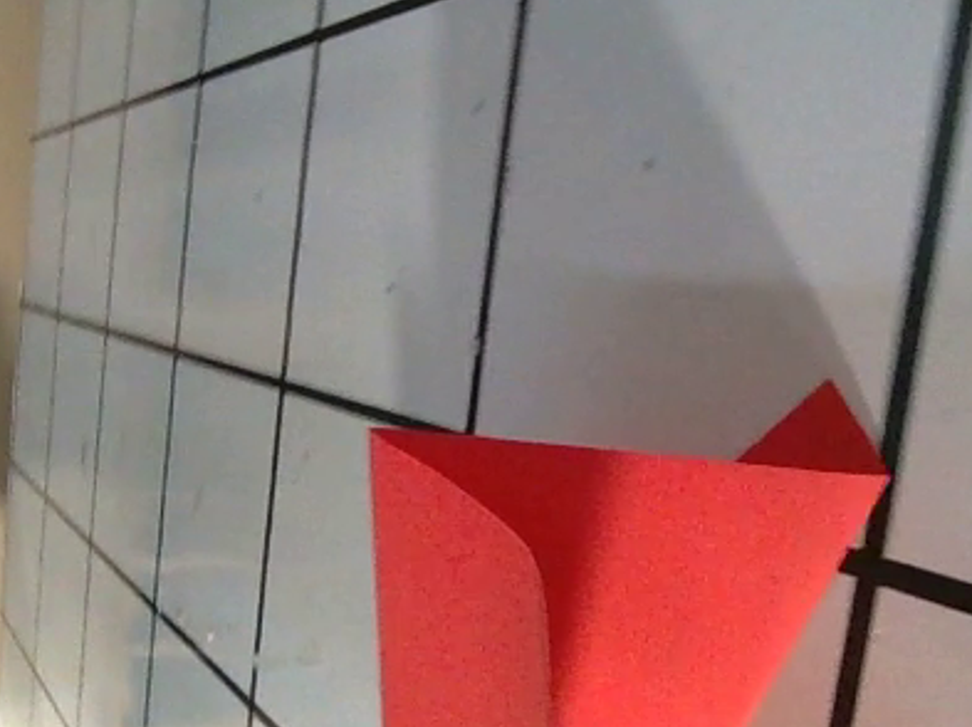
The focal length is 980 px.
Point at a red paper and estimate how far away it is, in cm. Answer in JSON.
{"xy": [604, 604], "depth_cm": 12.3}
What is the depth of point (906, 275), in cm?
13.1
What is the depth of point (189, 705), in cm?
34.8
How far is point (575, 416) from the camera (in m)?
0.18
